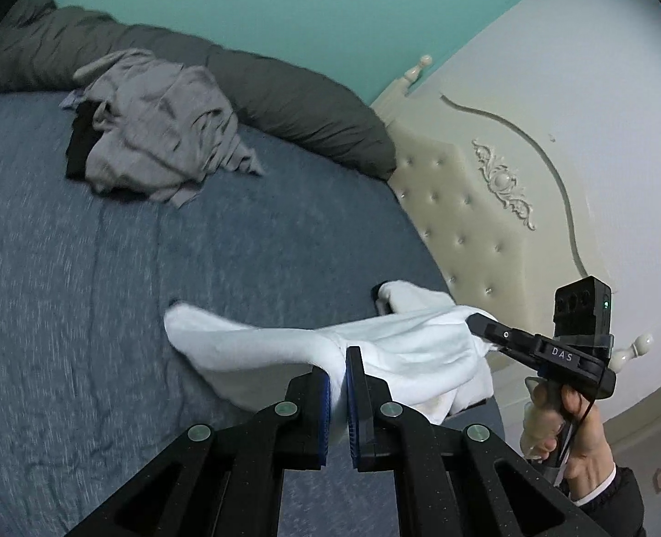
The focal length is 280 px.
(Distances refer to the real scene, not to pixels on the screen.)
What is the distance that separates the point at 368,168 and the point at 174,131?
708mm

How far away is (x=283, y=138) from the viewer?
2.725 ft

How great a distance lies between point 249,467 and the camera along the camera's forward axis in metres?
0.05

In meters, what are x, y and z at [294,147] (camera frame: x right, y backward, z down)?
(-0.116, -0.865, -0.396)

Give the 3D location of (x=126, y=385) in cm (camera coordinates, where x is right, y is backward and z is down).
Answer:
(-25.8, -26.8, 14.5)

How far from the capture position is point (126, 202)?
402mm

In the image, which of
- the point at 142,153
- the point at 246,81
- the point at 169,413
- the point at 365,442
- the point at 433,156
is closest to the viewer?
the point at 365,442

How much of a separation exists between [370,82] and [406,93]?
172 millimetres

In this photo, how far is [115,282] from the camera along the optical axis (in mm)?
327

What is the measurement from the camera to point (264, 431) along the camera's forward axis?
6.4 centimetres

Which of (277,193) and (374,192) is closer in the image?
(277,193)

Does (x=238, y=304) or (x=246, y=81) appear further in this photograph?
(x=246, y=81)

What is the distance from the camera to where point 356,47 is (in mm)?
911

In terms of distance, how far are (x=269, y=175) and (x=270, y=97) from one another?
25.4cm

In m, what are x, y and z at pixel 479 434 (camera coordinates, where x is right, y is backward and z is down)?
(0.040, -0.059, 0.044)

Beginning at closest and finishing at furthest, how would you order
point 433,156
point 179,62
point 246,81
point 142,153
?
point 142,153 → point 179,62 → point 246,81 → point 433,156

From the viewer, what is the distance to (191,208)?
499 millimetres

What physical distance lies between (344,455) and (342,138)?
885 millimetres

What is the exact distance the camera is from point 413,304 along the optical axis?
594mm

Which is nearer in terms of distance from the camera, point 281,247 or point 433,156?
point 281,247

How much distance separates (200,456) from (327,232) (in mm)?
689

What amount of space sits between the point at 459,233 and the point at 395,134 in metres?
0.51

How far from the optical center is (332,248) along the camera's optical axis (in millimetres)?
701
